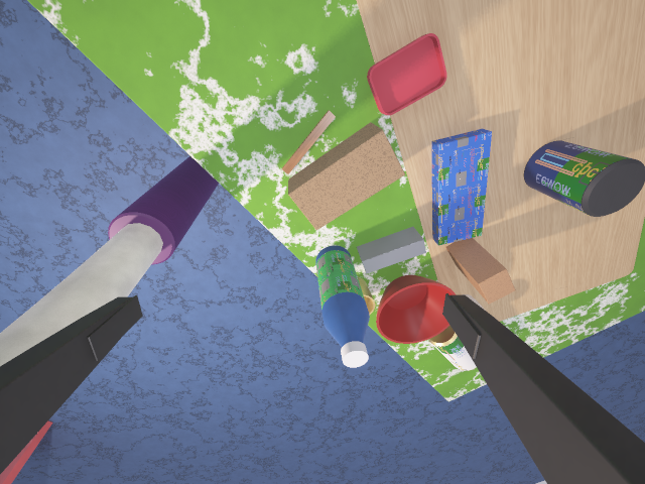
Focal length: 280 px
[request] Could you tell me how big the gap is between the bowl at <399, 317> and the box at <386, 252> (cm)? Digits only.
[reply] 4
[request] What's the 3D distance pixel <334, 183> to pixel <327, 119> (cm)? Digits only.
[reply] 9
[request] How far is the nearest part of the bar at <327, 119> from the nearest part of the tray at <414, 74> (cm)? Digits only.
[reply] 5
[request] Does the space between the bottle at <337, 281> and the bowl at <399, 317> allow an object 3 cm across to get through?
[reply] yes
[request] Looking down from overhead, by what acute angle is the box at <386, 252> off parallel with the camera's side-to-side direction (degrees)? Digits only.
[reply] 20
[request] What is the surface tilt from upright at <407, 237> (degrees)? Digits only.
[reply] 0
